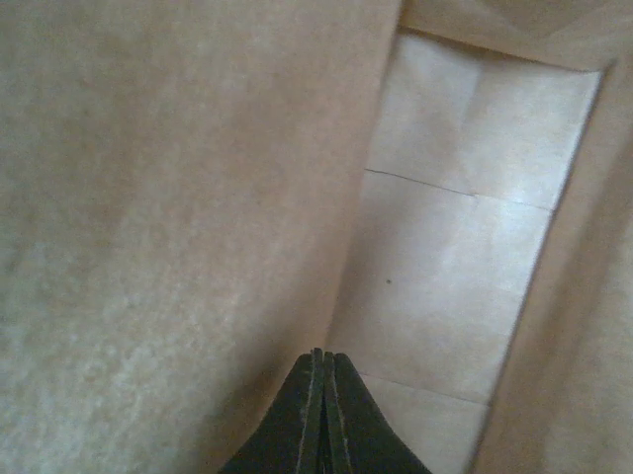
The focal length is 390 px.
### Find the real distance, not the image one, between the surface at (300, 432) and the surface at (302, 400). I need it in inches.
0.4 in

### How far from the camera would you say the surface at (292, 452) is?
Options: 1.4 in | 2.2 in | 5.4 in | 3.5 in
2.2 in

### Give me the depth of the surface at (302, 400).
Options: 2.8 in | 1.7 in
2.8 in

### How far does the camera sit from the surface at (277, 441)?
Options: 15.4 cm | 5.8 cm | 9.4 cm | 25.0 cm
5.8 cm

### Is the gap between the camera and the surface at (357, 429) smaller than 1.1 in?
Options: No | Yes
No

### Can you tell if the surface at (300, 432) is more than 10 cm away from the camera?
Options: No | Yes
No

